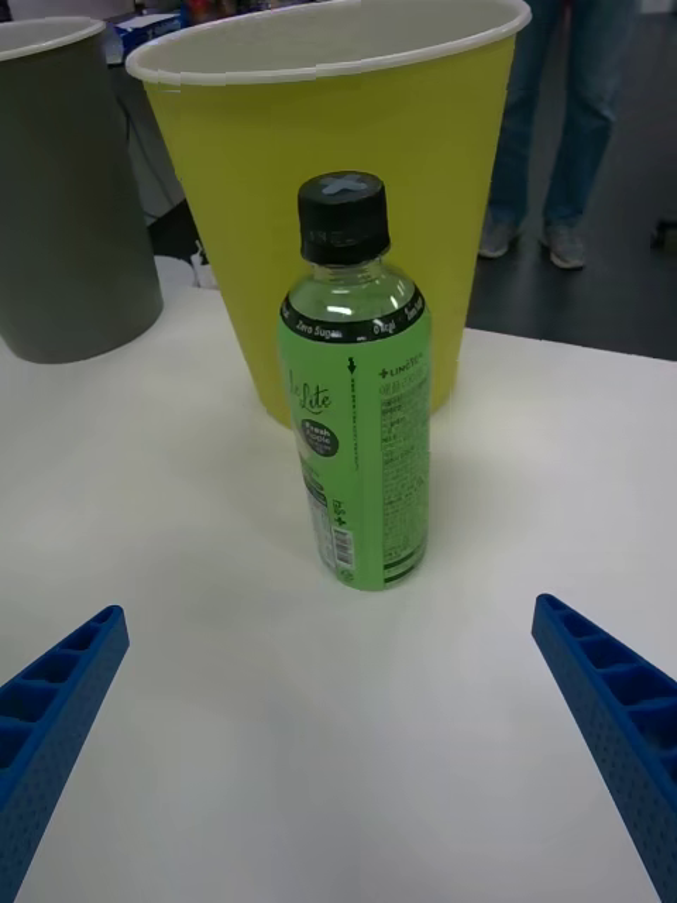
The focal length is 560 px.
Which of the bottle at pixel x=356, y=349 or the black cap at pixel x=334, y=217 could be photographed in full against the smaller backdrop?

the black cap

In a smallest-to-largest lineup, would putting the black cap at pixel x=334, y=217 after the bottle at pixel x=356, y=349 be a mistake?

yes

